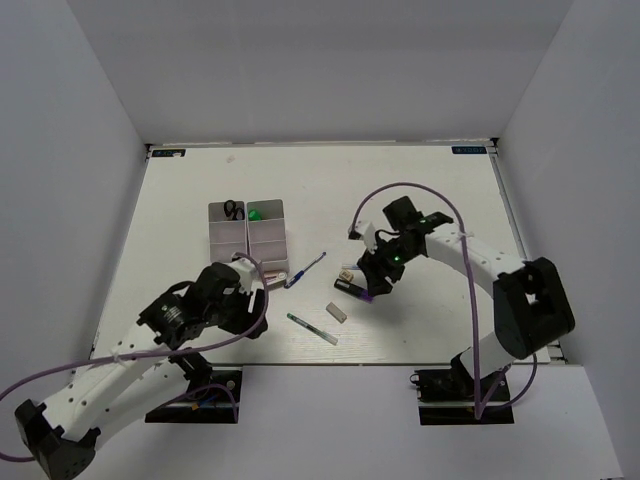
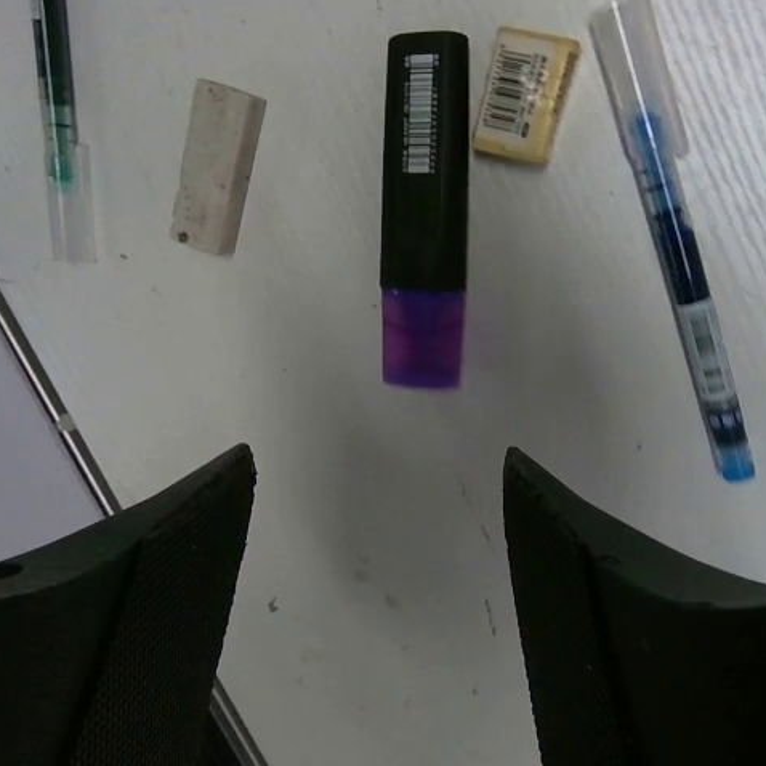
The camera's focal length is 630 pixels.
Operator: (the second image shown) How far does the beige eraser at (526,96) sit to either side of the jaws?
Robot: 4.0 centimetres right
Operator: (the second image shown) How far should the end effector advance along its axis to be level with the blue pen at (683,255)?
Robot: 5.8 centimetres
